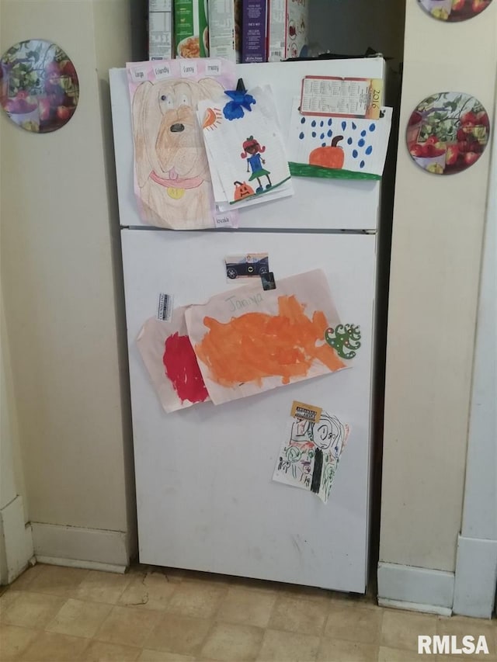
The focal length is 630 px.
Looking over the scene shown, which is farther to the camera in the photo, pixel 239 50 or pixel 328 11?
pixel 328 11

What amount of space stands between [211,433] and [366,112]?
3.07 ft

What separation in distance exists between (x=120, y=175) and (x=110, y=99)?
0.68ft

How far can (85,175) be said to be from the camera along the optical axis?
67.2 inches

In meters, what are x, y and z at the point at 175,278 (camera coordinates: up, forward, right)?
(0.14, 1.70, -0.20)

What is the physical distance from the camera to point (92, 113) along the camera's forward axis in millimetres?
1663

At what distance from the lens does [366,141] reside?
4.98ft

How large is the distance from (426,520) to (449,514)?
0.20 feet

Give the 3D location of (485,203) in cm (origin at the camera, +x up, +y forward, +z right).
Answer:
(30, 151, 57)

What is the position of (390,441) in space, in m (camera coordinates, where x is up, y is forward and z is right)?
(-0.30, 1.71, 0.38)

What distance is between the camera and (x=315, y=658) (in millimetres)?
1622

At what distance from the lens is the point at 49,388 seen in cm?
190

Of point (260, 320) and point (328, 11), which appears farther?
point (328, 11)

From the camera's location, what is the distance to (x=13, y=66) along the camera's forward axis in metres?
1.66

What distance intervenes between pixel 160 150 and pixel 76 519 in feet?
3.80

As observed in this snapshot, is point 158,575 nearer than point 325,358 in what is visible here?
No

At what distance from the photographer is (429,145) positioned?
1.50 metres

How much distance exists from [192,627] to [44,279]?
105cm

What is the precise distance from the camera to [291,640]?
5.52 feet

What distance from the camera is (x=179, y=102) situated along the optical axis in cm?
158

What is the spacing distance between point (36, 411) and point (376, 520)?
1.09 m
